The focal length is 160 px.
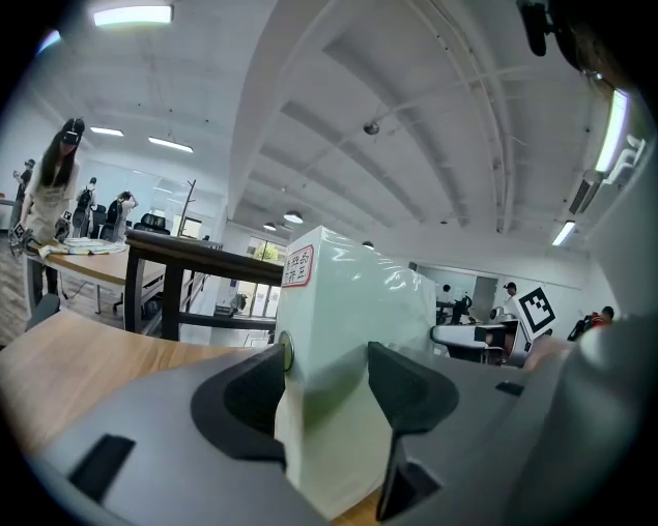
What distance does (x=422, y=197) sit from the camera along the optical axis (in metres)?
4.086

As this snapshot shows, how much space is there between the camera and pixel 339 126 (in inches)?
101.17

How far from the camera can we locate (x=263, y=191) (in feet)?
18.481

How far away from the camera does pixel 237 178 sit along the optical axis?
9.448 ft

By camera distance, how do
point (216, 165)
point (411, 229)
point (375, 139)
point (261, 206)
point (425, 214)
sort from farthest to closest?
point (261, 206) → point (411, 229) → point (425, 214) → point (216, 165) → point (375, 139)

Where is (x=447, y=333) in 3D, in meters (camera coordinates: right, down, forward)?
(0.168, 0.100, 0.182)

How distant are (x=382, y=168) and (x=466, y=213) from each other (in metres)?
2.960

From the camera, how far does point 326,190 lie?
16.047ft

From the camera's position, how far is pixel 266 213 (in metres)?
7.081

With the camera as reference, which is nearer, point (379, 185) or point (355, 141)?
point (355, 141)

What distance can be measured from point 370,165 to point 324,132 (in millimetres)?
1392

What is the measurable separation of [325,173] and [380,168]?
1613 millimetres

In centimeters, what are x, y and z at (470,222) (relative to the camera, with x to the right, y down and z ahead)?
(462.3, -135.6, 404.4)

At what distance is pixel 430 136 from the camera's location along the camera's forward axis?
204.3 cm

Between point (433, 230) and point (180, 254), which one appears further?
point (433, 230)

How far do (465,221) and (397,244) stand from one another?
2.778m

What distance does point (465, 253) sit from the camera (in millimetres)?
4346

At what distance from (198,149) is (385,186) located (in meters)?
5.544

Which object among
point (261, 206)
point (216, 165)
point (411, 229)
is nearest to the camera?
point (216, 165)

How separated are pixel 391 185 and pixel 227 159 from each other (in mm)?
4838

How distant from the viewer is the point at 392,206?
16.913ft

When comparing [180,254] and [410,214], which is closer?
[180,254]

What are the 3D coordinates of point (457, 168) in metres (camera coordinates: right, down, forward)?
(2.660, -1.979, 2.450)
